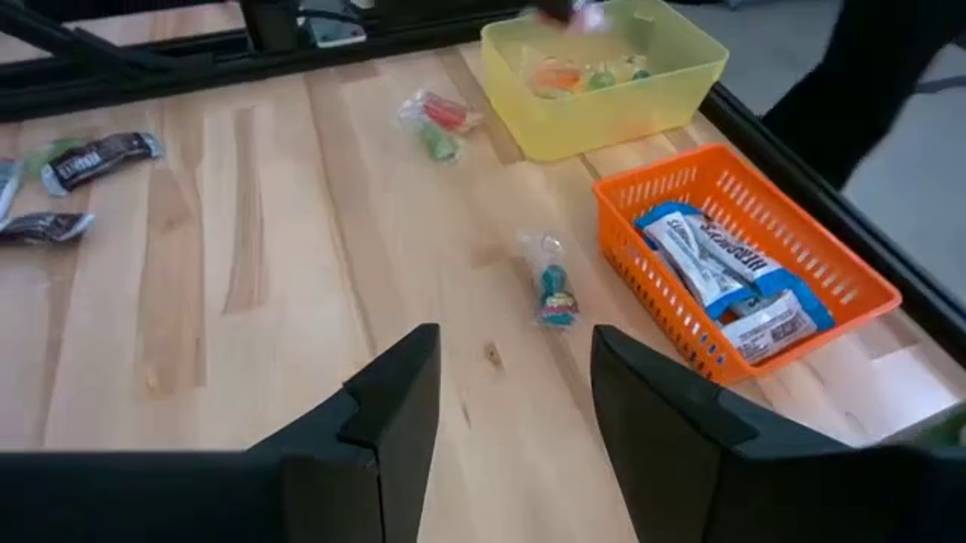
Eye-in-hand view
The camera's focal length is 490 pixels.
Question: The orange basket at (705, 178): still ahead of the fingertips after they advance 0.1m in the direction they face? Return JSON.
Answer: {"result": true}

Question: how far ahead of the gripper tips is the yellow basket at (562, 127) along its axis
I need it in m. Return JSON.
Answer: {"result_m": 0.311}

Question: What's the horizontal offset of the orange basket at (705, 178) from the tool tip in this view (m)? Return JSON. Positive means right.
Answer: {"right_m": 0.154}

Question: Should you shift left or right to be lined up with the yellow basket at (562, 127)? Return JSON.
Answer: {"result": "right"}

